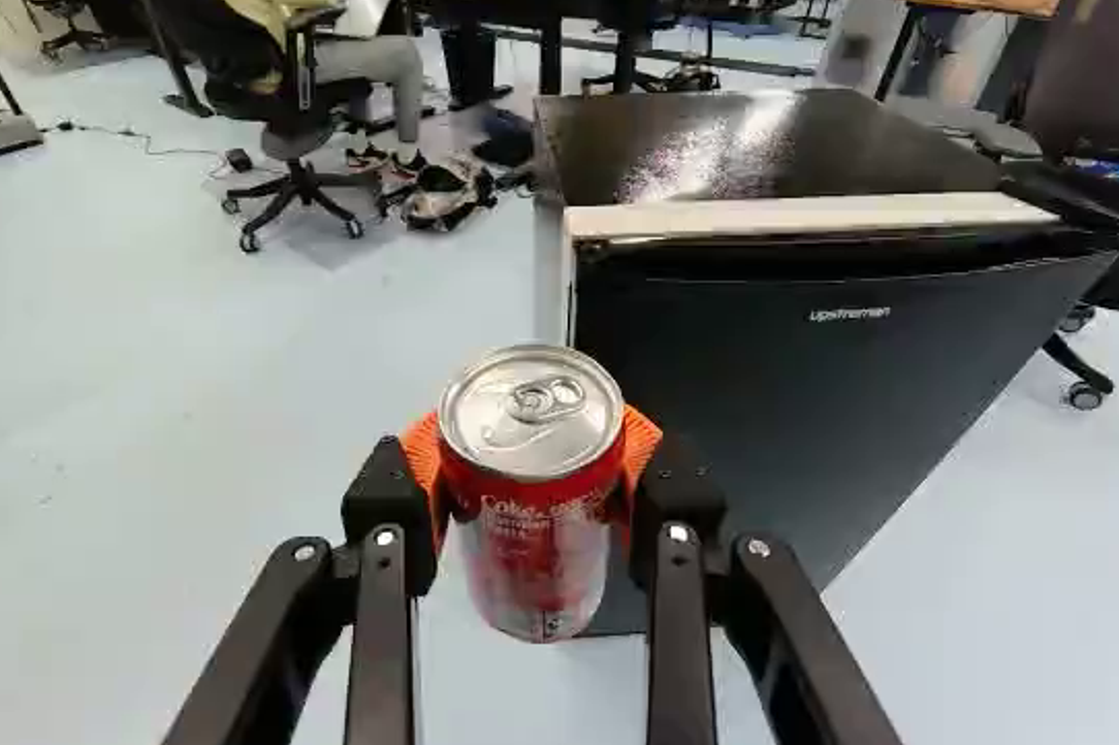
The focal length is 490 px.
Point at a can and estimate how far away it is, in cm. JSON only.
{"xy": [529, 417], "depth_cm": 14.2}
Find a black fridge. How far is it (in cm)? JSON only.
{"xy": [806, 277], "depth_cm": 40.3}
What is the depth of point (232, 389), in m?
1.352
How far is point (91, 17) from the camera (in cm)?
517.5
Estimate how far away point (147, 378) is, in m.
1.385
